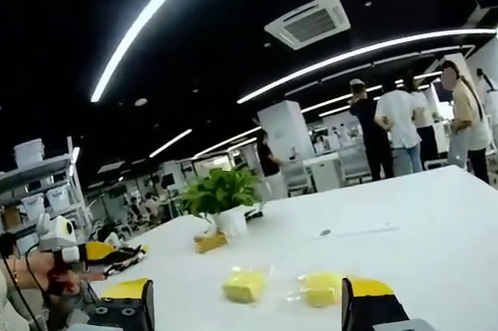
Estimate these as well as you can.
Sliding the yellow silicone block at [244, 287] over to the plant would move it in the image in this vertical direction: up.
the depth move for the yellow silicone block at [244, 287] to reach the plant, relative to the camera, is farther
